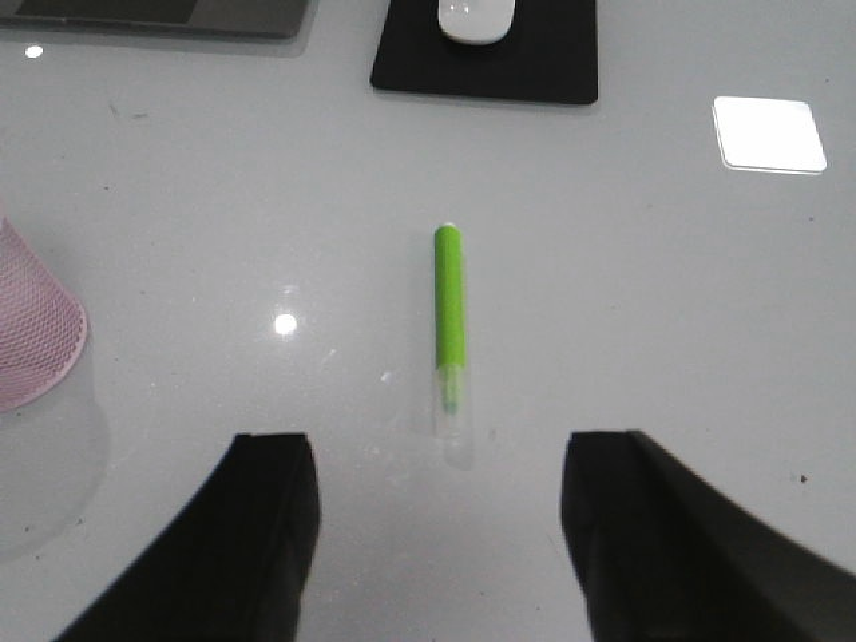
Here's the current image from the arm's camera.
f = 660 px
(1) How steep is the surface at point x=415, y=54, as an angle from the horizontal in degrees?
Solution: 0 deg
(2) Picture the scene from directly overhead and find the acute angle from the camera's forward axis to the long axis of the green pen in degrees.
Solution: 0 deg
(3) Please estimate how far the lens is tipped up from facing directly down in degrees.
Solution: 31 deg
